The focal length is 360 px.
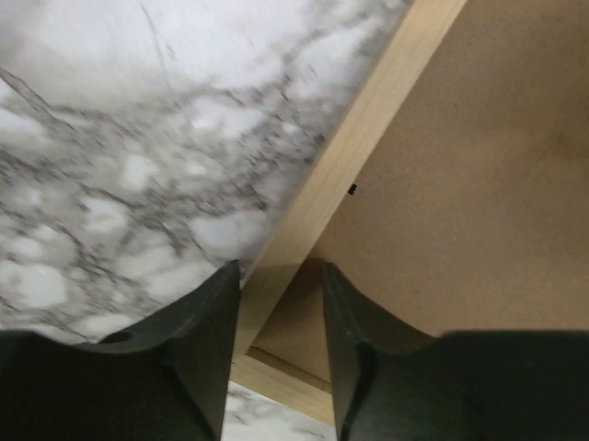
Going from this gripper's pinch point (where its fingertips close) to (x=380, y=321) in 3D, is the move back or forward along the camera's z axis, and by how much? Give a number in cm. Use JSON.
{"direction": "back", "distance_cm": 6.3}

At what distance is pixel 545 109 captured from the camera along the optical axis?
0.141 meters

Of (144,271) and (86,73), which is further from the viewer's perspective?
(144,271)

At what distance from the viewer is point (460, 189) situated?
149mm

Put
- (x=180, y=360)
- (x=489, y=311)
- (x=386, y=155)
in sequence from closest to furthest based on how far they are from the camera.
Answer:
(x=180, y=360), (x=386, y=155), (x=489, y=311)

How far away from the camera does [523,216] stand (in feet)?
0.504

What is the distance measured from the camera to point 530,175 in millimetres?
148

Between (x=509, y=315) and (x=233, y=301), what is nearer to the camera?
(x=233, y=301)

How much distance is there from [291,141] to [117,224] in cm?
8.1

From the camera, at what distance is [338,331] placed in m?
0.090

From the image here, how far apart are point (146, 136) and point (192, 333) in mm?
95

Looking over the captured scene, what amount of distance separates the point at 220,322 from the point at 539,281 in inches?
5.71

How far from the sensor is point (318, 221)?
14.1 cm

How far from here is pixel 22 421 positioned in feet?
0.114

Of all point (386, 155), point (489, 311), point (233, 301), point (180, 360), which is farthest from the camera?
point (489, 311)

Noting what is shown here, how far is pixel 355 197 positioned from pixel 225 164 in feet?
0.181

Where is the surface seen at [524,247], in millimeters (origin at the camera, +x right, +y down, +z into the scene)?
(100, 10, 157)

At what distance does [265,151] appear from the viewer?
0.146 meters

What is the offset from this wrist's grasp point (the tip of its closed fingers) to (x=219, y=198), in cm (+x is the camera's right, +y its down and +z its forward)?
(-2.6, -3.0, 0.2)

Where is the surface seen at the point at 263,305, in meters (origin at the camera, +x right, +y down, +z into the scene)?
(-0.014, 0.034, 0.150)

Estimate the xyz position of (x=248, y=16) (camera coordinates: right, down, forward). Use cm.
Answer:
(-1.8, -7.7, 13.3)

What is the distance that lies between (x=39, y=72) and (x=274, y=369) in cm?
15.3

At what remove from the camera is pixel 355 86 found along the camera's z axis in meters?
0.141

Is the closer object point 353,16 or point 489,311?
point 353,16

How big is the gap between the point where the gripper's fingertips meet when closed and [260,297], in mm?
14

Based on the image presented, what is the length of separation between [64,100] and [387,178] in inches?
5.12

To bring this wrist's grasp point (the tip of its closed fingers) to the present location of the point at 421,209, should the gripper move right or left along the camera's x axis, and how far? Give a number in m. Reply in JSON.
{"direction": "right", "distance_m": 0.059}
